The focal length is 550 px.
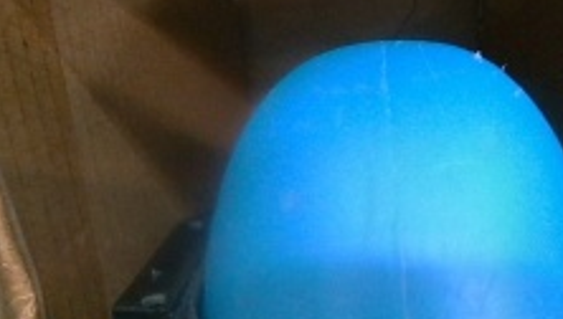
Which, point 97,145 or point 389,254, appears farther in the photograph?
point 97,145

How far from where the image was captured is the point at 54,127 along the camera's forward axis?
0.10 meters

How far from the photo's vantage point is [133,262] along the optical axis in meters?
0.10

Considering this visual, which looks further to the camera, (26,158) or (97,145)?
(97,145)

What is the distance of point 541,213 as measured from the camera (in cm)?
7.0

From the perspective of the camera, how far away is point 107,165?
111 mm

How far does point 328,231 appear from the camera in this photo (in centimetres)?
7.0

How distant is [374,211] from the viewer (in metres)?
0.07

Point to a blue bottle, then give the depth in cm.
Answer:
[401,277], 6.5 cm

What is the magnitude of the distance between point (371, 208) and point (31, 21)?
6.2 centimetres

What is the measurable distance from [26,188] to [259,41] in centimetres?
15.5

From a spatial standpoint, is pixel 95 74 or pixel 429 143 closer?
pixel 429 143

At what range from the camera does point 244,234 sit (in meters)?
0.08

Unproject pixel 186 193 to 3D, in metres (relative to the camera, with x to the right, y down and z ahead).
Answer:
(-0.024, 0.009, 0.144)

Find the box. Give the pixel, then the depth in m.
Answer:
[46, 100], 0.094 m

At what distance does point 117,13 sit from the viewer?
4.81 inches

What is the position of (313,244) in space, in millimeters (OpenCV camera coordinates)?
(4, 11, 70)
